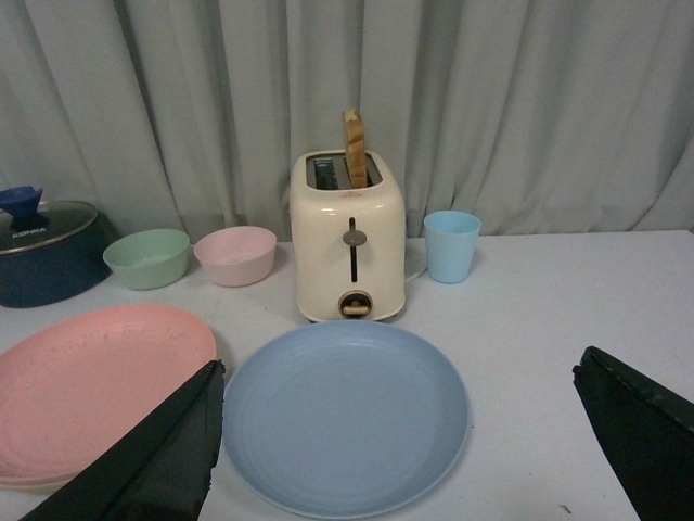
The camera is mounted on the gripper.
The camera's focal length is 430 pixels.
camera proximity the spot at pixel [185, 163] vs the light blue plate at [344, 415]: The light blue plate at [344, 415]
the spot at pixel [454, 71] camera distance: 570 mm
point-to-point distance the light blue plate at [344, 415]–the spot at pixel [626, 402]: 352 mm
the spot at pixel [202, 46] or the spot at pixel [545, 246] nearer camera: The spot at pixel [202, 46]
distance from camera to the spot at pixel [183, 18]: 529 mm
the spot at pixel [382, 118] distance to camera: 599 mm
depth to the spot at pixel [626, 402]: 83 mm
real distance the spot at pixel [183, 18] to the spot at pixel [185, 163]: 195 mm
